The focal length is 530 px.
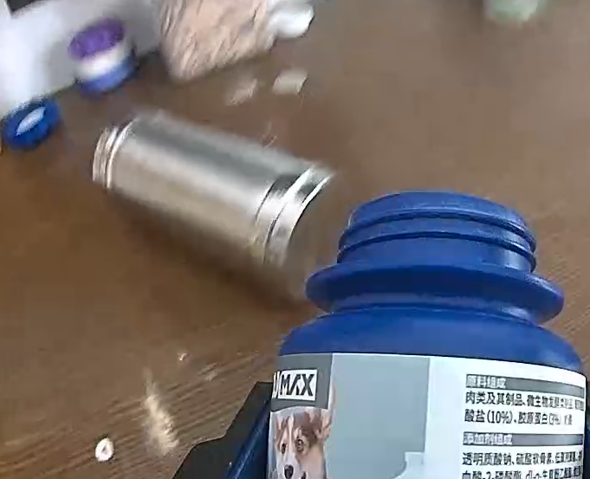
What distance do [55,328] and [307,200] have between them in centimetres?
17.6

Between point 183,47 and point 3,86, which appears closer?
point 183,47

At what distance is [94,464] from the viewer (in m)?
0.236

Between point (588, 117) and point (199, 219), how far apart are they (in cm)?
27.7

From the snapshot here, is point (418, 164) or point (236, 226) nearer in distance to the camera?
point (236, 226)

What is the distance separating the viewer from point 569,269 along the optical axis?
25.7 centimetres

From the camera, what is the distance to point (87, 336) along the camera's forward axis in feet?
0.946

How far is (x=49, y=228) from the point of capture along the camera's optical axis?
358 mm

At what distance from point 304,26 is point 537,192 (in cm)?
29.0

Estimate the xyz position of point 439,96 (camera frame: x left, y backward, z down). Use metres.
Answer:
(-0.104, -0.377, -0.107)

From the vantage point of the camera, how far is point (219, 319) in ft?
0.919

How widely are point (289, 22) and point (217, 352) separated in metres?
0.342

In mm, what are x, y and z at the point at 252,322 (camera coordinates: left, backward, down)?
(23, -274, 42)

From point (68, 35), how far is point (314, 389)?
20.10 inches

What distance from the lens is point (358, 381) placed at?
0.275 ft

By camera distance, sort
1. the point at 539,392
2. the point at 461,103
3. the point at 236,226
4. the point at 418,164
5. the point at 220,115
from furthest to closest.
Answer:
the point at 220,115
the point at 461,103
the point at 418,164
the point at 236,226
the point at 539,392

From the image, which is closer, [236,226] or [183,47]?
[236,226]

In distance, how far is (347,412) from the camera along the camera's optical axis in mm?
83

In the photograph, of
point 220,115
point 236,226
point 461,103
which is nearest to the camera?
point 236,226

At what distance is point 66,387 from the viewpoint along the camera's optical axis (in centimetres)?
26.8

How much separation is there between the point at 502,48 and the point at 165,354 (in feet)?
1.183

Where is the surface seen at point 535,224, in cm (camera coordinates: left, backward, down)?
(-13.6, -28.2, -0.9)

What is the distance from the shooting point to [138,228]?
1.109 feet
